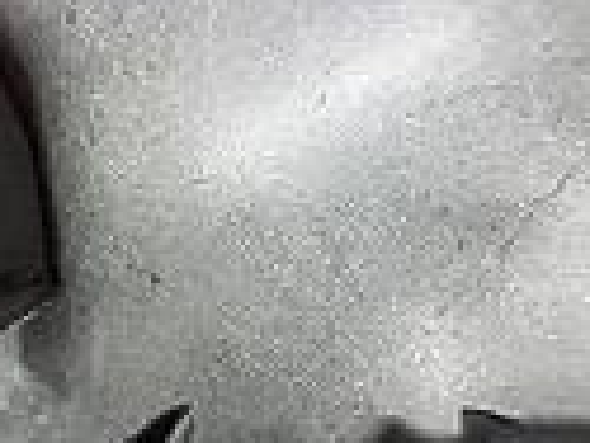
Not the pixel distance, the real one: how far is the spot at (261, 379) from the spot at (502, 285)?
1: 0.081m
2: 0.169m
2
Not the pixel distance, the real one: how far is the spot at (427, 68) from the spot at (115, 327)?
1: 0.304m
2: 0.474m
1
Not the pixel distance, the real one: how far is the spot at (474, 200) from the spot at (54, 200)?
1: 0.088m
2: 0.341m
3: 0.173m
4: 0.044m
2
